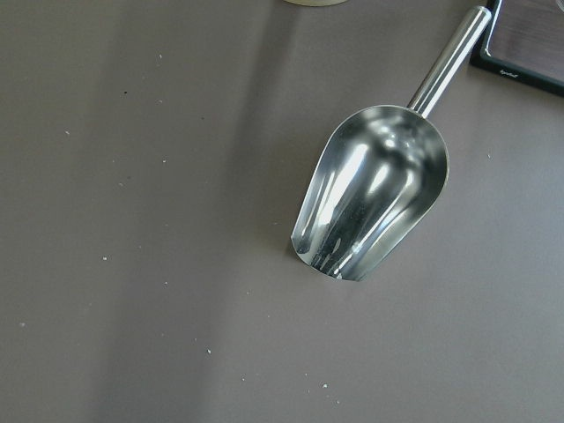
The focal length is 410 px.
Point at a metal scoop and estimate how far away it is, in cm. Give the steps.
Location: (370, 189)
Edges: (356, 112), (448, 165)
Size in pixels = √((448 − 356)² + (165 − 112)²) = 106 px
Actual size ≈ 8.2 cm
Depth = focal length × actual size ÷ size in pixels = 410 × 8.2 ÷ 106 = 31.7 cm
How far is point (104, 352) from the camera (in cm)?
33.9
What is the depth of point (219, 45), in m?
0.35
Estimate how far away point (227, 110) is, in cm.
35.3
